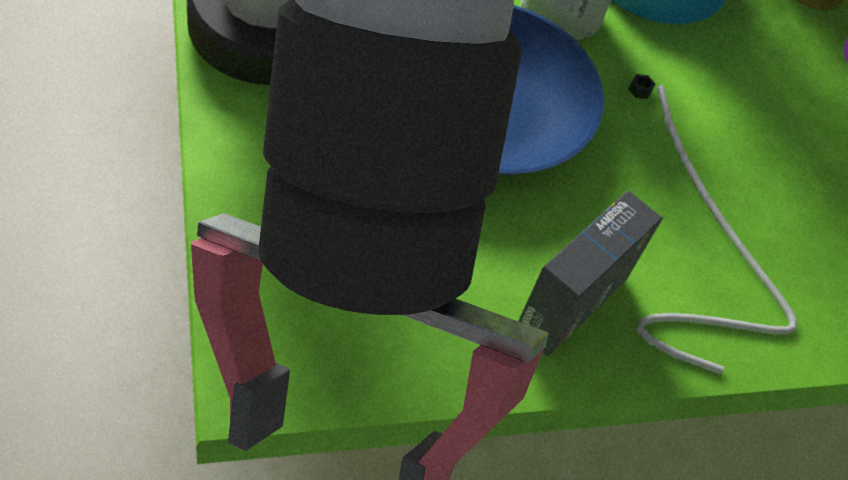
The picture puts the surface at (147, 33) at a depth of 158.9 cm.
The picture puts the nut at (644, 83) at a depth of 79.5 cm.
The picture puts the box at (589, 269) at a depth of 61.0 cm.
The picture puts the surface at (634, 310) at a depth of 68.6 cm.
The picture puts the surface at (496, 329) at a depth of 33.5 cm.
